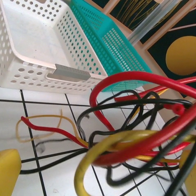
**The spot at pixel (119, 87): less than 67 centimeters from camera? True or false?**
true

**The spot at pixel (152, 66) to the spot at pixel (184, 49), how far? Give it in centimetres. Tell me briefly.**
The distance is about 15.6 centimeters.

**For this image, determine the depth of the spot at pixel (184, 49). Give it in centimetres. Tell me briefly.**
The spot at pixel (184, 49) sits about 72.7 centimeters away.

